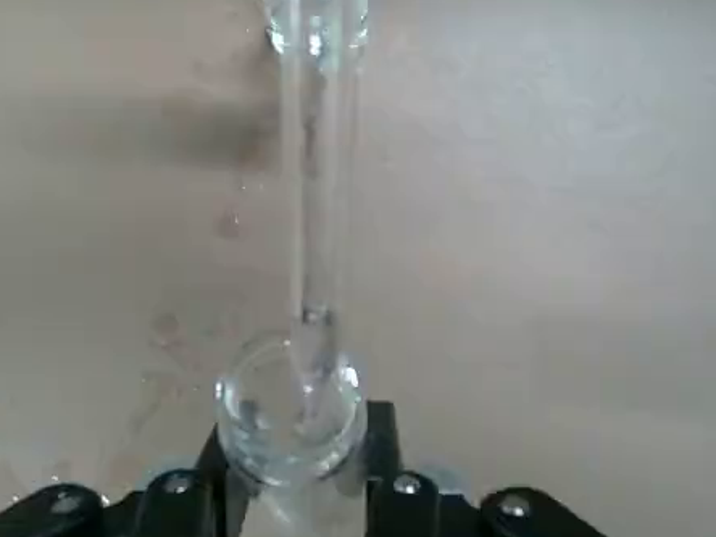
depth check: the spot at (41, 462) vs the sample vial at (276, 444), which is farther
spot at (41, 462)

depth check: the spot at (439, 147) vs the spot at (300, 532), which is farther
spot at (439, 147)

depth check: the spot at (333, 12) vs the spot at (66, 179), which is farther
spot at (66, 179)

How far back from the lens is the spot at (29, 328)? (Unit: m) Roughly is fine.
0.29

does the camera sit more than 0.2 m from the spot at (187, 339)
Yep

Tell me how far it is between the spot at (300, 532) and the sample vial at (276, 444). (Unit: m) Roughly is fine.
0.15

